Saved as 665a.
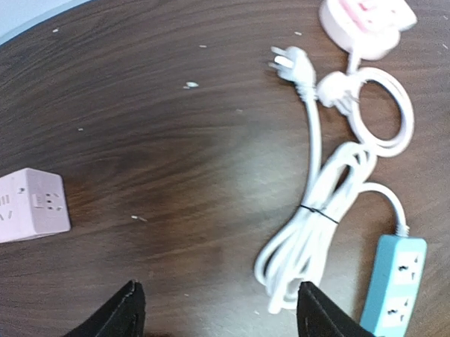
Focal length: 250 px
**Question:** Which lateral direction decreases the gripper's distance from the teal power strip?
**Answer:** right

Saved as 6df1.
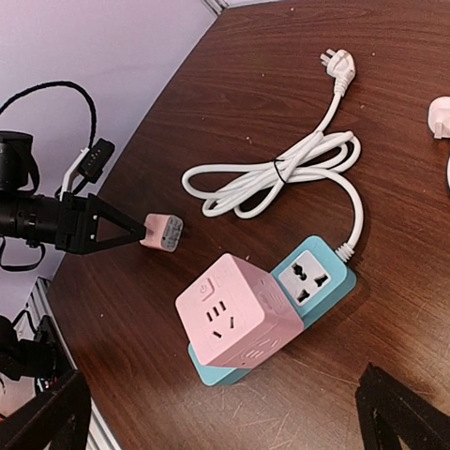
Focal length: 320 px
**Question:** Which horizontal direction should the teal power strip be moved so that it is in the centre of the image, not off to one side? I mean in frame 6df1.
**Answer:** left

